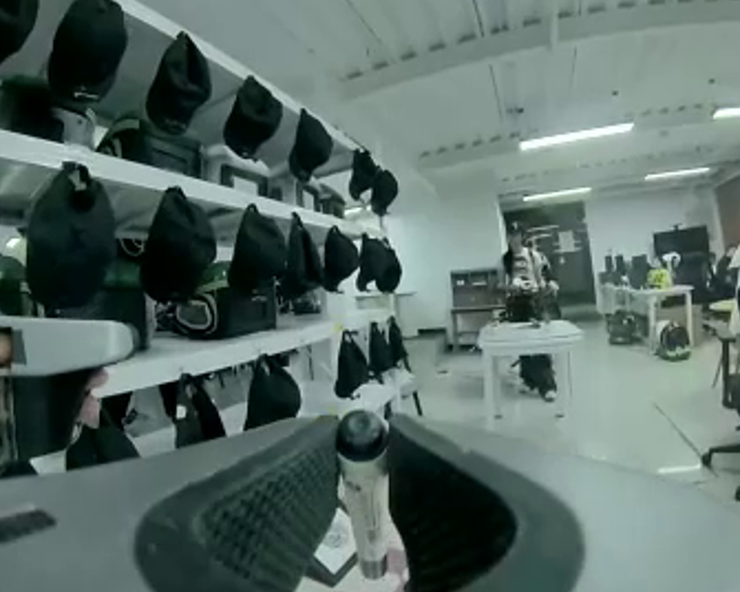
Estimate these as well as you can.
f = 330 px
(1) The surface at (577, 175) is less than 2m from camera, true?
Solution: Nope.
(2) The surface at (305, 124) is less than 0.6m from camera, true?
Solution: Nope.
(3) The surface at (354, 122) is less than 6.6m from camera, true?
Solution: Yep.
(4) The surface at (626, 308) is less than 2.4m from camera, true?
Solution: Nope.
(5) The surface at (290, 100) is less than 0.4m from camera, true?
Solution: Nope.
